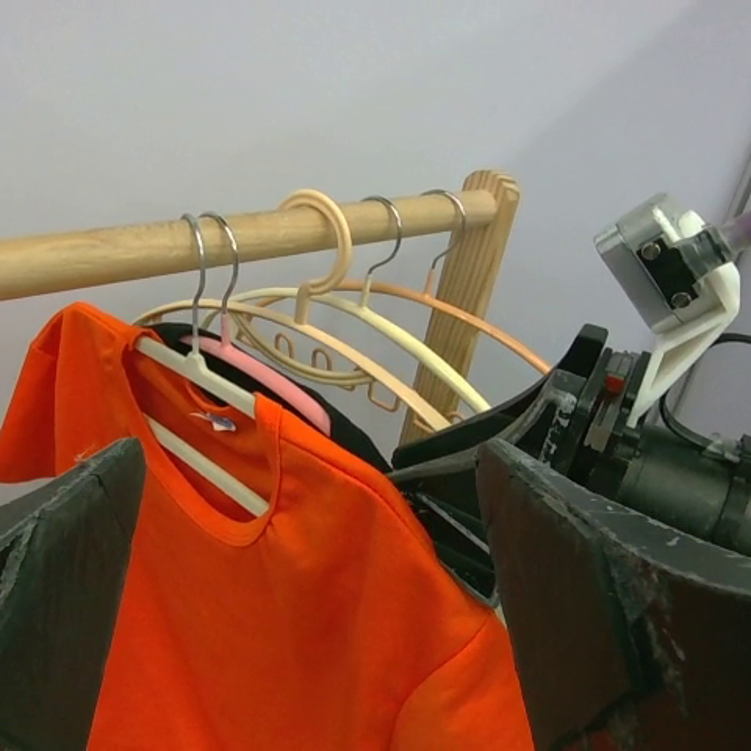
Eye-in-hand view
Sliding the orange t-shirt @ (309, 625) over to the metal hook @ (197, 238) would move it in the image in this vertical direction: up.
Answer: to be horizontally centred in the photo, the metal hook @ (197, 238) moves right.
